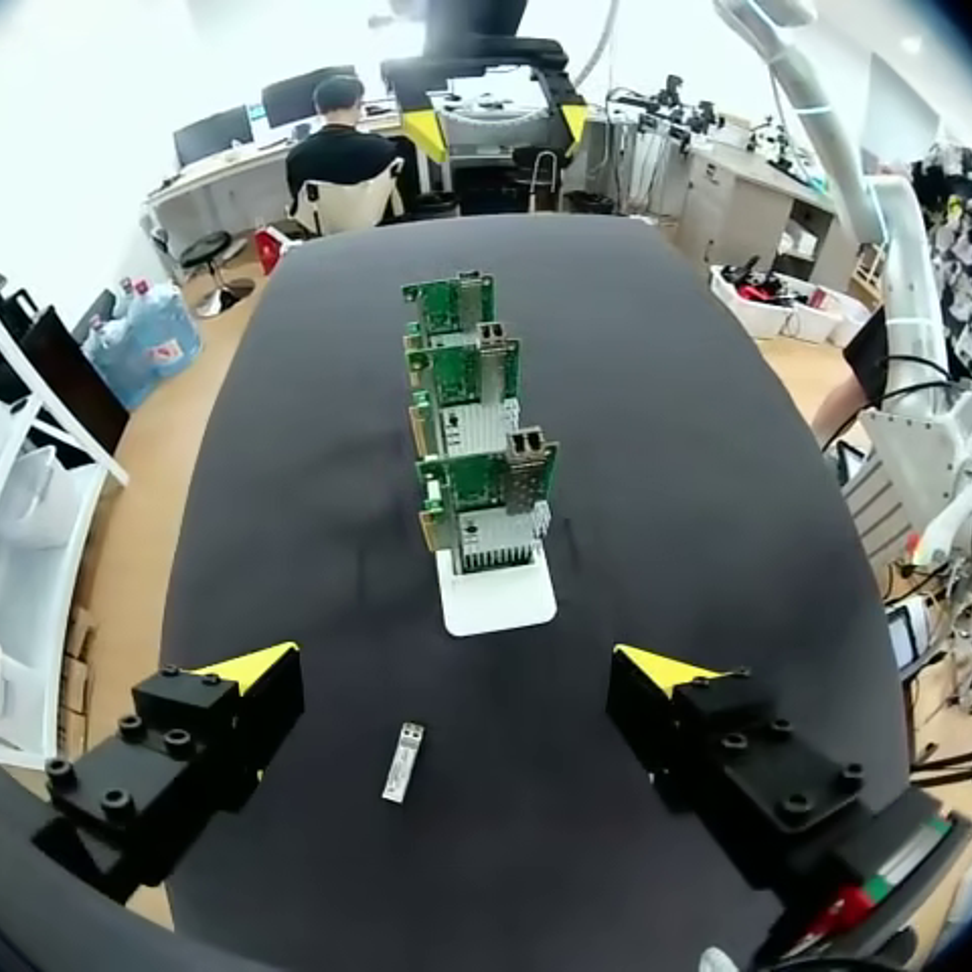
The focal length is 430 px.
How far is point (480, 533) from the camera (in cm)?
23.4
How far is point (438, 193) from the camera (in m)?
1.99
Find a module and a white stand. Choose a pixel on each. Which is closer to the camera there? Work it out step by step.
Module: at (403, 762), depth ≈ 23.8 cm
White stand: at (495, 592), depth ≈ 30.2 cm
Depths: 23.8 < 30.2
Closer to the camera: module
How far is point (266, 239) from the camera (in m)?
1.93
